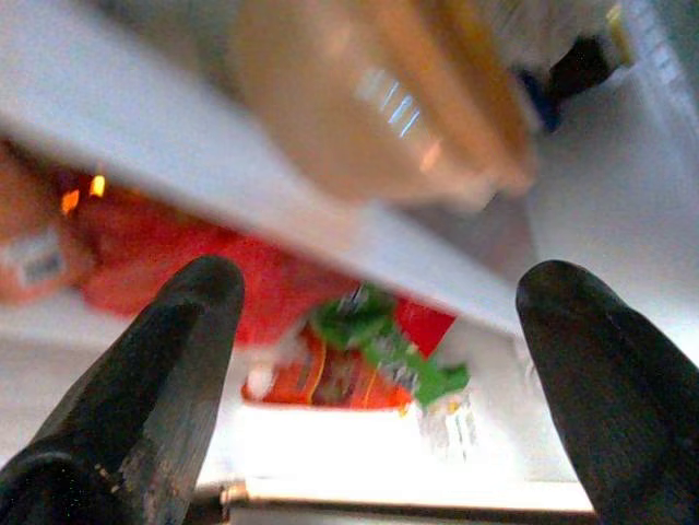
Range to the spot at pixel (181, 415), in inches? The spot at pixel (181, 415) sits about 2.7 inches away.
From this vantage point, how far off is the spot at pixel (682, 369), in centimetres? 6.4 centimetres, roughly.
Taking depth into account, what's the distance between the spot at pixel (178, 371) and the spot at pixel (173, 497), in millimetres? They're about 19 millimetres apart.
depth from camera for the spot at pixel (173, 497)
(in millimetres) Somewhere near 66 millimetres.
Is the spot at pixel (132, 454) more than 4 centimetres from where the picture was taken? yes
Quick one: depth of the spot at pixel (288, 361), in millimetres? I'd estimate 395 millimetres.
